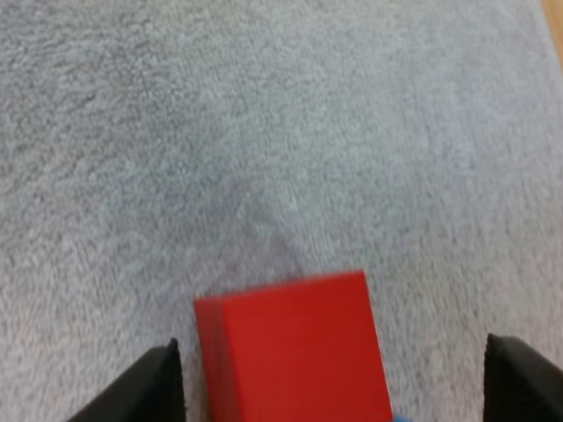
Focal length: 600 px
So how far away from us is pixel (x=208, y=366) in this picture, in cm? Depth: 16.8 centimetres.
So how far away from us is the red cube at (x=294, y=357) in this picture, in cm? Depth: 14.3 centimetres.
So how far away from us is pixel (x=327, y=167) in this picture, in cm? Depth: 19.4 centimetres.
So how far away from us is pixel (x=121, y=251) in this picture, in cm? Depth: 17.2 centimetres.
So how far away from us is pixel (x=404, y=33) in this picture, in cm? Depth: 20.9 centimetres.
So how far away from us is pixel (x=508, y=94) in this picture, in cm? Depth: 21.9 centimetres.
